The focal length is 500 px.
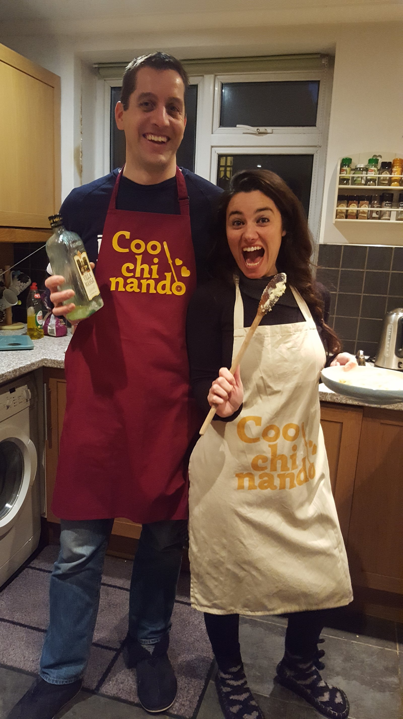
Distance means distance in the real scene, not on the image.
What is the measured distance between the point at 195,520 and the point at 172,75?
3.38ft

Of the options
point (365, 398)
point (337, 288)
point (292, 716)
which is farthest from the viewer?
point (337, 288)

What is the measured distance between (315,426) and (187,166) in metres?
1.75

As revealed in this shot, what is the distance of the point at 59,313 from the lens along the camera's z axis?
3.59ft

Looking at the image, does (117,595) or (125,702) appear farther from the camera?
(117,595)

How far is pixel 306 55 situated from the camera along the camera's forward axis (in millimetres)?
2191

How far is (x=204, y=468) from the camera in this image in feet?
3.75

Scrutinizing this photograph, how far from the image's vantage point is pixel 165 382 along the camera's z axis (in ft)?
3.97

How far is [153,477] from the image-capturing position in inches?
48.9

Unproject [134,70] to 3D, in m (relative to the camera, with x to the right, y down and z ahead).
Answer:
(-0.15, -0.67, 1.14)

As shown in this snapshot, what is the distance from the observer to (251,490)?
3.69ft

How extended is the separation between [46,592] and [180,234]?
141 cm

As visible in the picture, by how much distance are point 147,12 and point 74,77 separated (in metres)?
0.47

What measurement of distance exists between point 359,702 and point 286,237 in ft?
4.35

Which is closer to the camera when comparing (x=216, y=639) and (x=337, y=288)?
(x=216, y=639)

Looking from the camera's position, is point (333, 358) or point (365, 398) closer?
point (365, 398)

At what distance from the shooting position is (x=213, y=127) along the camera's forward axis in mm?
2400

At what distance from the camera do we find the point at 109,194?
123cm

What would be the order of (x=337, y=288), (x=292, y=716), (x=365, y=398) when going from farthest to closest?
(x=337, y=288)
(x=292, y=716)
(x=365, y=398)

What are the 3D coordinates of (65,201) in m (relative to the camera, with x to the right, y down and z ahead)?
(-0.35, -0.40, 1.26)

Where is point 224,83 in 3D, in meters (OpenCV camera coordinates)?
(0.11, -1.31, 2.36)

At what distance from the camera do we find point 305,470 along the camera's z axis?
117 centimetres

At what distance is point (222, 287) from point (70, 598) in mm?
869
